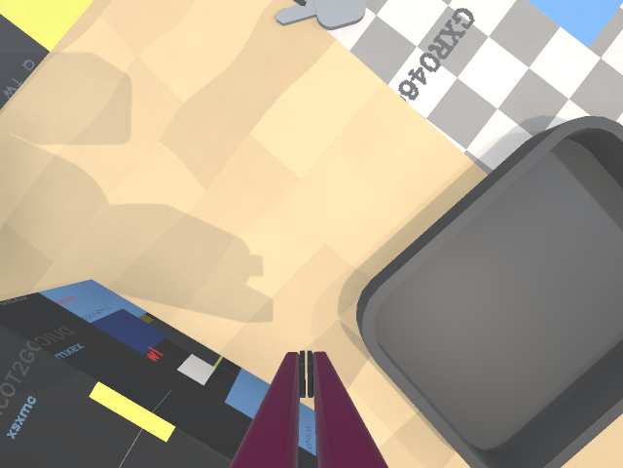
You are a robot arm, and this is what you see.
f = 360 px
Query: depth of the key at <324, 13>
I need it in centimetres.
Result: 19.7
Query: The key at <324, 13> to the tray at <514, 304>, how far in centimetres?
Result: 19.3
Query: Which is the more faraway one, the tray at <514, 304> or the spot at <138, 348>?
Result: tray at <514, 304>
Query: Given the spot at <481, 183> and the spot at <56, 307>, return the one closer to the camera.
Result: spot at <56, 307>
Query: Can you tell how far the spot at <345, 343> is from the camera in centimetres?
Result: 20.5
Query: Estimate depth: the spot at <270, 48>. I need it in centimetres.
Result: 20.1
